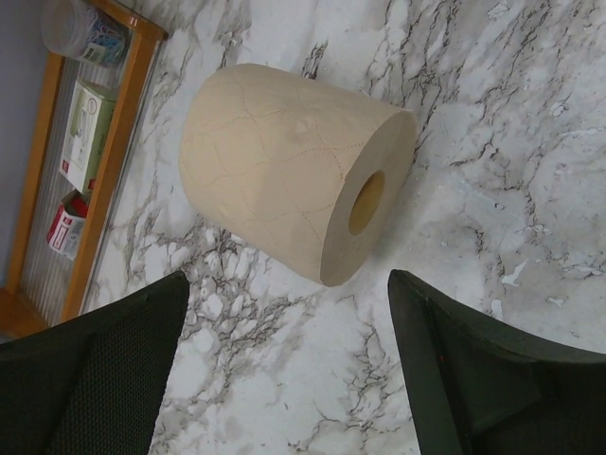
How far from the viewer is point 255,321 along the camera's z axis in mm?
342

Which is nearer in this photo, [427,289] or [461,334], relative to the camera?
[461,334]

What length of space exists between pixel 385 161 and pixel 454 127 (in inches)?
2.58

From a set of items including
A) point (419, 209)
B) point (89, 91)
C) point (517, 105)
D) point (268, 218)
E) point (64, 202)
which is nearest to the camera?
point (268, 218)

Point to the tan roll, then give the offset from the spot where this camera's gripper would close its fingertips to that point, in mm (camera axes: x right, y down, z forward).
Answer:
[275,181], offset (-8, -43, 34)

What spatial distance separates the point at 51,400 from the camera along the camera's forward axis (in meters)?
0.067

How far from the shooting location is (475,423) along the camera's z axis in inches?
3.03

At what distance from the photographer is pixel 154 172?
40.4 centimetres

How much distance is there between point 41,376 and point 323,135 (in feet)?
0.465

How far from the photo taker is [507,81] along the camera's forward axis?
217 mm

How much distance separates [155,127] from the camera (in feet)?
1.303

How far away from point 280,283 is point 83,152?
10.64 inches

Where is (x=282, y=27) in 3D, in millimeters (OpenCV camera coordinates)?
(-19, -166, 299)

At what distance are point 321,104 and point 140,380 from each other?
0.143 meters

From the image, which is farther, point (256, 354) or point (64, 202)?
point (64, 202)

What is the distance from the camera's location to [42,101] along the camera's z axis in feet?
1.599

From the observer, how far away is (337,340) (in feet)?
0.970

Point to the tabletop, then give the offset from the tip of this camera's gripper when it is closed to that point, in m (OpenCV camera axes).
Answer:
(491,142), offset (0.120, -0.073, 0.075)

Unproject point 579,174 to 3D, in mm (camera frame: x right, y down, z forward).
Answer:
(151, -32, 202)
